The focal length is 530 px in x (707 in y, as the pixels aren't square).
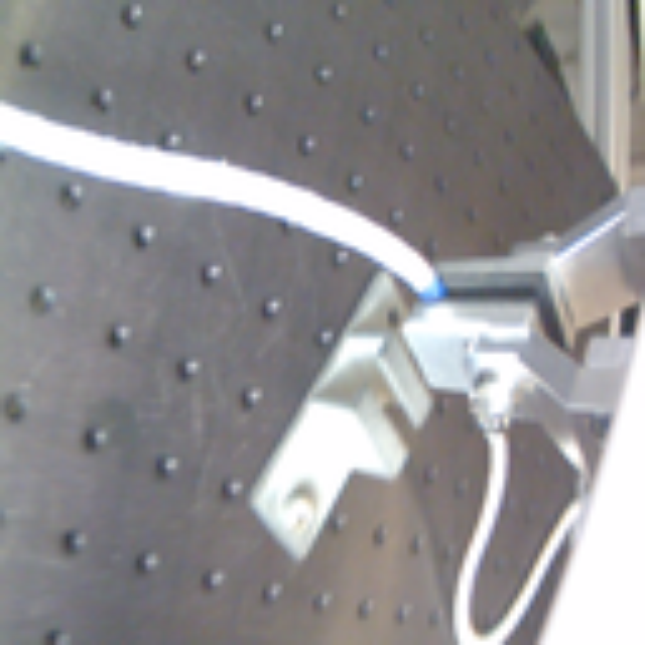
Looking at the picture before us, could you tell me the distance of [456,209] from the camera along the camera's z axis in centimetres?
25.3

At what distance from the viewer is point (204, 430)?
17.3 centimetres

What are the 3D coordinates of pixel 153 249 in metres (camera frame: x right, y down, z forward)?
(-0.052, -0.017, 0.163)

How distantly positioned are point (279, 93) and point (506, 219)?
0.494ft

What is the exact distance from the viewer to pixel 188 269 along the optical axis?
17.0cm

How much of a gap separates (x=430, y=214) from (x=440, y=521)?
0.11m

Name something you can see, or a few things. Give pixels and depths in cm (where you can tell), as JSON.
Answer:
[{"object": "cable", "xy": [229, 183]}, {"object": "bolted bracket", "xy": [355, 430], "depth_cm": 18.5}]

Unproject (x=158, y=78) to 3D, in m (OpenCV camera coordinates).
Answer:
(-0.053, -0.060, 0.163)

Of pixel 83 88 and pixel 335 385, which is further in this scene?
pixel 335 385

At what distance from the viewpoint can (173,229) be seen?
16.7 centimetres

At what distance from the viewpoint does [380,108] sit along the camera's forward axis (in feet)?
0.73

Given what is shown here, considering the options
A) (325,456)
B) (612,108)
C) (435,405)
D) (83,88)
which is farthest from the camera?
(612,108)

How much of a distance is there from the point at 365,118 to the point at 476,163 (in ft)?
0.26

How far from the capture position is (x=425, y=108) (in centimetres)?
24.1

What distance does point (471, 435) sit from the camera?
25.8 centimetres

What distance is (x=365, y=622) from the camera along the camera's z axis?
8.48 inches

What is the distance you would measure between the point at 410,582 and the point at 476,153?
165mm

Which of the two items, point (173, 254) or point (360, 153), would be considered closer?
point (173, 254)
